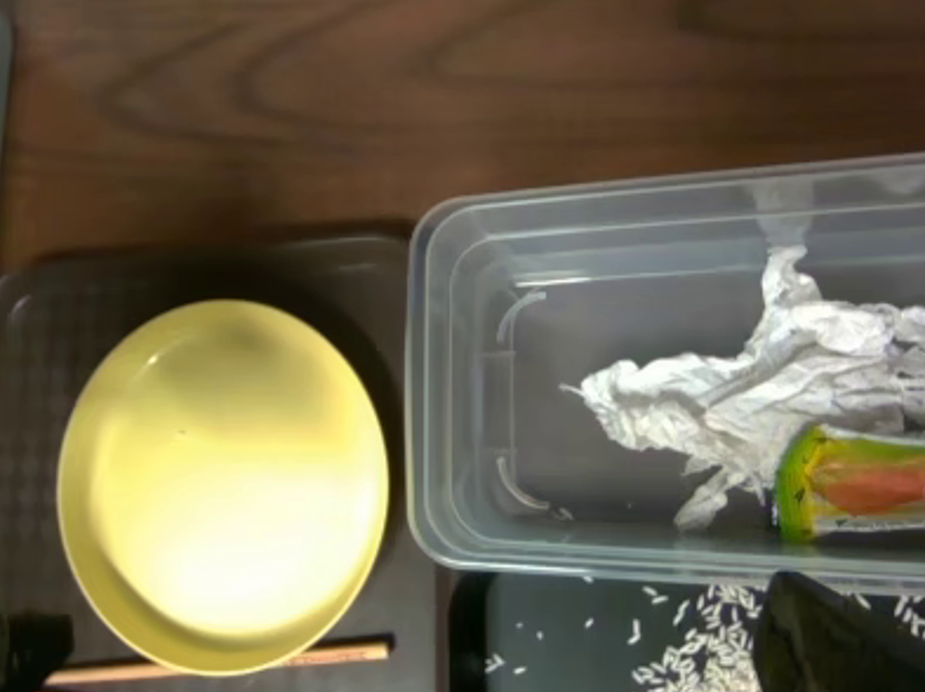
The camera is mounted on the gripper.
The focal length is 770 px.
Q: how far do I still have to push forward to be even with the tissue
(Unit: inches) Leave out the unit.
A: 7.7
Q: Quick one: lateral offset from the jaws to the green-and-orange wrapper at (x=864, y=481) (inches)? Leave out the unit. Positive means right.
A: +7.3
Q: Hey, is the plate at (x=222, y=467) within 26 in of your fingertips right now?
A: Yes
Q: Moving forward 10 in along where it's aimed, does the hand stay short of the green-and-orange wrapper?
A: No
Q: left or right of the gripper, the tissue?
A: right
